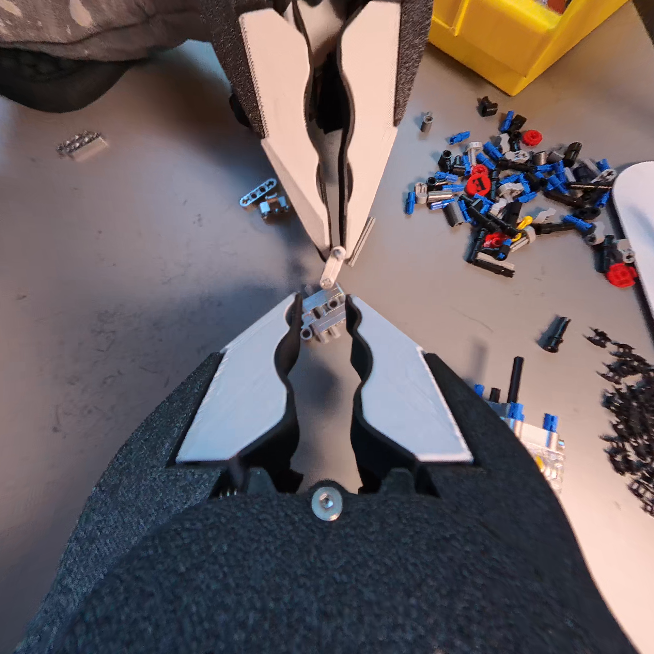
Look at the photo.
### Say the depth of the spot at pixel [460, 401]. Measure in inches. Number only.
3.1

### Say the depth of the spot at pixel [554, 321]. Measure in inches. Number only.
6.7

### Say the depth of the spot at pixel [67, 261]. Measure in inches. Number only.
7.8

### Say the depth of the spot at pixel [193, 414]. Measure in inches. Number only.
2.9

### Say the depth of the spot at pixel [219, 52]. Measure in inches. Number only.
4.3

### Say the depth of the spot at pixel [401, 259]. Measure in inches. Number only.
7.4

